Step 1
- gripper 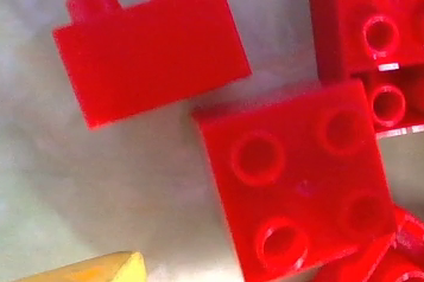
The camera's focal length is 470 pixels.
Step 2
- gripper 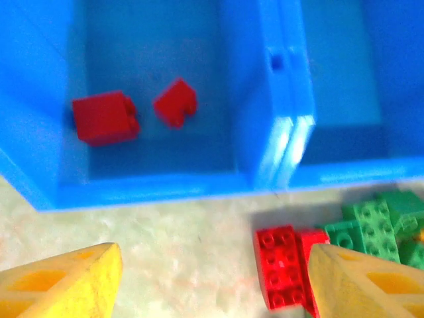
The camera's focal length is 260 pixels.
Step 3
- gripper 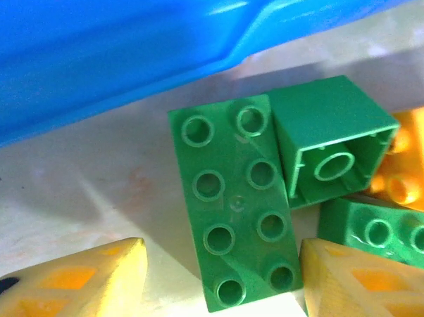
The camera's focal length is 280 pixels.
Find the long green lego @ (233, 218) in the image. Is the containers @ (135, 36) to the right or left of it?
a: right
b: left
b
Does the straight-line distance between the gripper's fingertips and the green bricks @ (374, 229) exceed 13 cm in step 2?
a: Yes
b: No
a
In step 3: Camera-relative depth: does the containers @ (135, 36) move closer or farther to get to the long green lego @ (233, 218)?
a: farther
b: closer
a
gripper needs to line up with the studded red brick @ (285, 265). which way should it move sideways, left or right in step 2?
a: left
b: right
b
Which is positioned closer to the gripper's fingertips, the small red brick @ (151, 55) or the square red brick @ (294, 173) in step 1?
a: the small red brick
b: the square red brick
b
